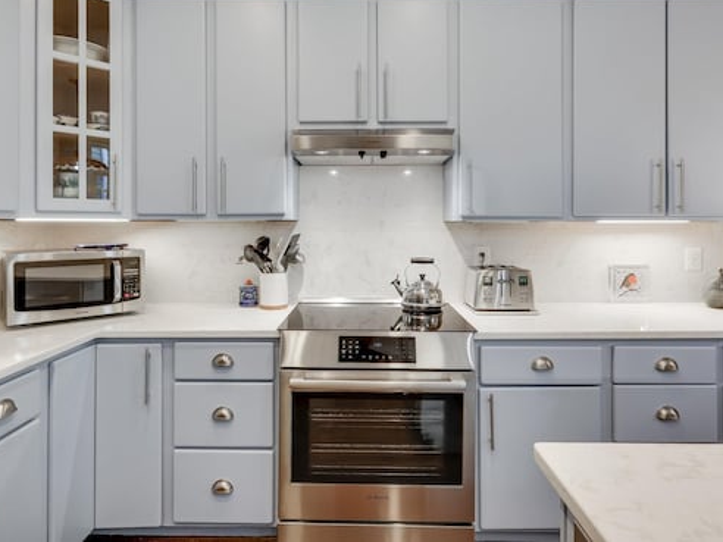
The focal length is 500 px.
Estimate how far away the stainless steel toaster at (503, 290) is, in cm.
224.6
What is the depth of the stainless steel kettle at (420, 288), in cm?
223.6
